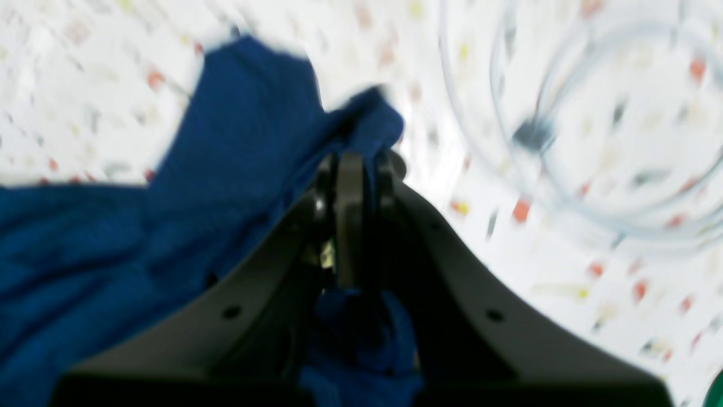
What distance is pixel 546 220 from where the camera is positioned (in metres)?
0.168

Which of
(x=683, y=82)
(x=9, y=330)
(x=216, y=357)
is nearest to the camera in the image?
(x=216, y=357)

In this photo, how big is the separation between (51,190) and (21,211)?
2.0cm

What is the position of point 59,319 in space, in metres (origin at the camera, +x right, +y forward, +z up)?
(-0.192, 0.194, -0.073)

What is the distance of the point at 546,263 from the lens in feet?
0.553

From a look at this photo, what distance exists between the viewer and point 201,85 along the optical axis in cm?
18.4

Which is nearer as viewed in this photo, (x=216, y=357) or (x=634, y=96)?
(x=216, y=357)

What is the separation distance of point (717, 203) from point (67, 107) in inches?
15.38

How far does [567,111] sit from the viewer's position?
16.5 centimetres

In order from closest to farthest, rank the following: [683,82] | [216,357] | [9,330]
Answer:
[216,357] → [683,82] → [9,330]

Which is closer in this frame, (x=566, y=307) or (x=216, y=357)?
(x=216, y=357)

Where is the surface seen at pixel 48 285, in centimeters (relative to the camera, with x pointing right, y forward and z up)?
(-19.5, 19.0, -5.1)

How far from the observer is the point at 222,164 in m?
0.177

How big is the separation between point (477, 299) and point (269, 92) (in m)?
0.158

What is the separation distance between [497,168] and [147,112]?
0.217 metres

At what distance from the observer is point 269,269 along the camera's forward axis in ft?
0.225

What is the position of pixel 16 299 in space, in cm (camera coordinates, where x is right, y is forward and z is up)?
(-21.7, 19.0, -6.0)

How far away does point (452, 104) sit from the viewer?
0.173 meters

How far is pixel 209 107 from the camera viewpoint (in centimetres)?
17.8

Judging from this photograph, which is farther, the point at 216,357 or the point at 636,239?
the point at 636,239

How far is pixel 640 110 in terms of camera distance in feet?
0.528

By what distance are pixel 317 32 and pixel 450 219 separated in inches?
5.24

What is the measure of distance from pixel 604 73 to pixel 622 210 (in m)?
0.073
